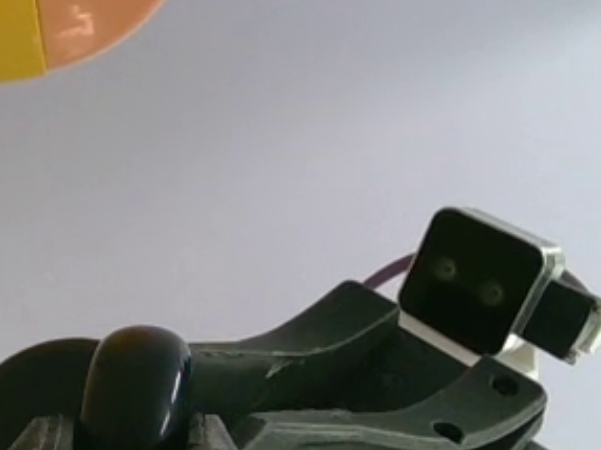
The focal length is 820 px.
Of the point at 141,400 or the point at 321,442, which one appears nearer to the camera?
the point at 141,400

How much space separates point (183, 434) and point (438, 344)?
0.157 meters

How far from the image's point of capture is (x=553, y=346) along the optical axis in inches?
11.08

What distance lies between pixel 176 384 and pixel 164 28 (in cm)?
65.4

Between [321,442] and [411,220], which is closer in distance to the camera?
[321,442]

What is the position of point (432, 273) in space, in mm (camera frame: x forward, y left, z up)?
(293, -45, -17)

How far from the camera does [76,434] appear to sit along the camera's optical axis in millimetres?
133

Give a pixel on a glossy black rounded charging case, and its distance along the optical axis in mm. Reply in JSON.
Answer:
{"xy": [132, 394], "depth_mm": 135}

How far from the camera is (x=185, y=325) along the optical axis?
733 mm

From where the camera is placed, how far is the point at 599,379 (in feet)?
2.701

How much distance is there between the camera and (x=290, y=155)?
770 mm

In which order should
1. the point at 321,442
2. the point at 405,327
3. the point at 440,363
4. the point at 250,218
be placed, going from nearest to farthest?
the point at 321,442
the point at 440,363
the point at 405,327
the point at 250,218

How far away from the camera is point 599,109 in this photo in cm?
84.8

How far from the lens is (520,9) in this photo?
0.837 meters

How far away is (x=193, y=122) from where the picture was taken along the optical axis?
0.751 metres

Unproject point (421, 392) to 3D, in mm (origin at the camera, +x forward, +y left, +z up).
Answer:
(253, -36, -51)

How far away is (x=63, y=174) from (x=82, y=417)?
61.6cm

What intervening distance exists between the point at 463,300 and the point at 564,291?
0.032 metres
